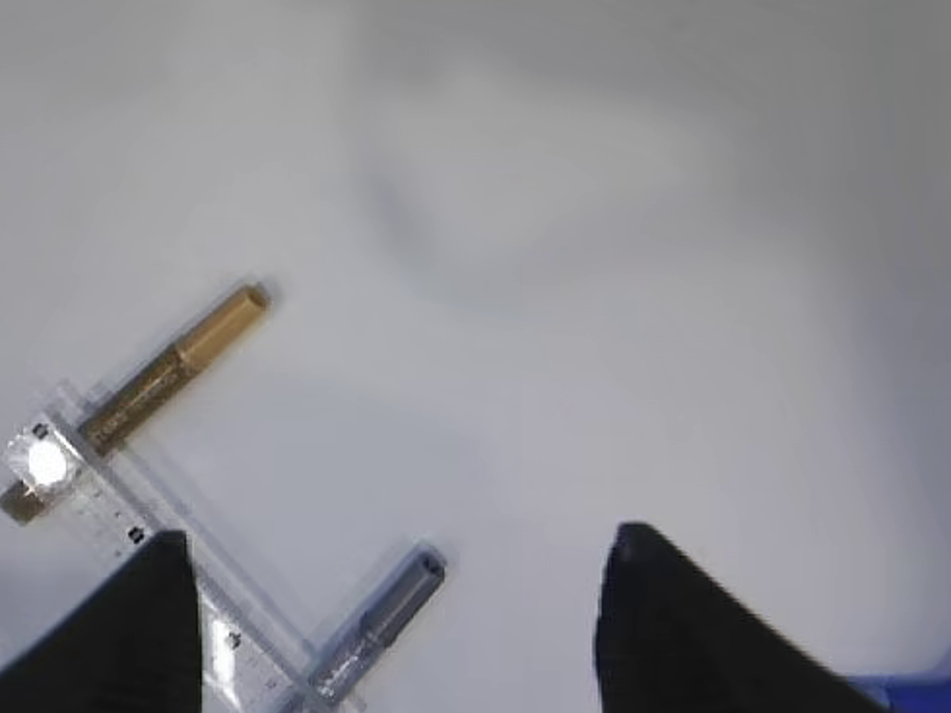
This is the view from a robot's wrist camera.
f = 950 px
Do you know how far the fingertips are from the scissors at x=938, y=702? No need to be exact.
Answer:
Roughly 24cm.
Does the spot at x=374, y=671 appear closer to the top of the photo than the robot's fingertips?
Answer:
No.
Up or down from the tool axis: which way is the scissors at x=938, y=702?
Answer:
Down.
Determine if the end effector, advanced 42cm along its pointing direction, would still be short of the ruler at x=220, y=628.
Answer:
No
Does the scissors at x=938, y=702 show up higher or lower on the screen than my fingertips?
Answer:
Lower.
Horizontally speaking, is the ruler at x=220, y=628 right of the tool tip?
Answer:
No
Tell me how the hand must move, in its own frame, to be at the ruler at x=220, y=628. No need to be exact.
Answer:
Left by 6cm, then down by 16cm, then forward by 18cm.
